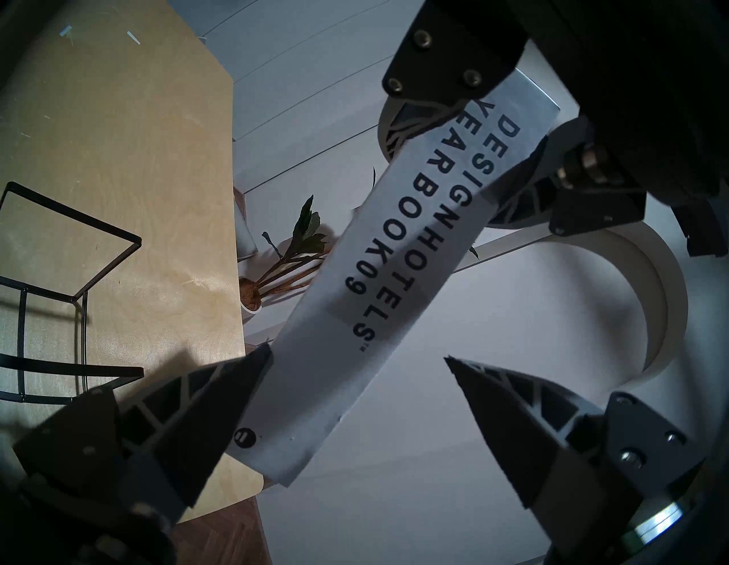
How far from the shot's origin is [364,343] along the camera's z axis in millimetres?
113

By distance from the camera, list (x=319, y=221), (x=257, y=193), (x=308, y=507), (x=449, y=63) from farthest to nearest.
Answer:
(x=257, y=193), (x=319, y=221), (x=308, y=507), (x=449, y=63)

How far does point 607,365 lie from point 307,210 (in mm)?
1546

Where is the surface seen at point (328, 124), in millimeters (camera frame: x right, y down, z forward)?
(-231, -1130, 1880)

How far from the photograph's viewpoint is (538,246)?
1342 millimetres

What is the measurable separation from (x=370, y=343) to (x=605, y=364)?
58.29 inches

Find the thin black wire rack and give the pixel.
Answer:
[70, 291]

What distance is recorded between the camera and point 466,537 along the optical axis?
0.880 meters

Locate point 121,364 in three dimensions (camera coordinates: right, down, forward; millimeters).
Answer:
(-269, 90, 272)

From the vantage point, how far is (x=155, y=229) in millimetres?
386

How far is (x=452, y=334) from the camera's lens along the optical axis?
1.349m

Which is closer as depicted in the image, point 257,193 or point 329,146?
point 329,146

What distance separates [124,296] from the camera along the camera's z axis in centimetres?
30.5

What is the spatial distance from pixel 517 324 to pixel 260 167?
203.6 cm

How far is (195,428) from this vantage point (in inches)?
2.69

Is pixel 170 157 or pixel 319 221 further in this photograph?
pixel 319 221

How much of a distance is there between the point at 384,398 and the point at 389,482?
15.25 inches

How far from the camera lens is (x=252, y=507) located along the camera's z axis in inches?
44.87
